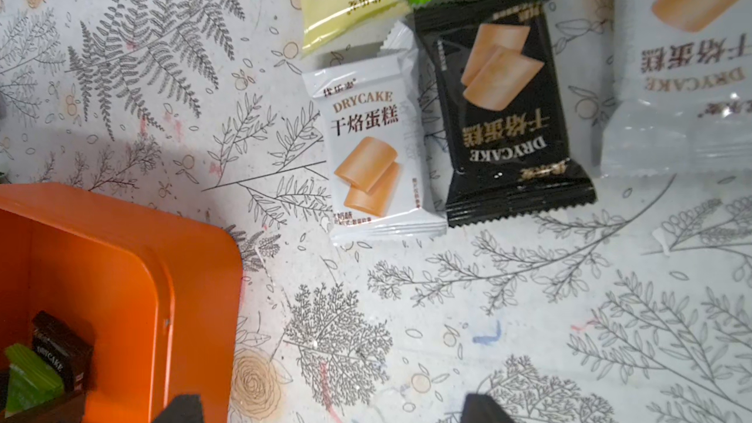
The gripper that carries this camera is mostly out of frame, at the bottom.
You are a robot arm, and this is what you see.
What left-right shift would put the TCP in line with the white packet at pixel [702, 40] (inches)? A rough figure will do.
5 in right, approximately.
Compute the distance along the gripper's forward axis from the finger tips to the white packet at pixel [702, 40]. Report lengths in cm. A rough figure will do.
8 cm forward.
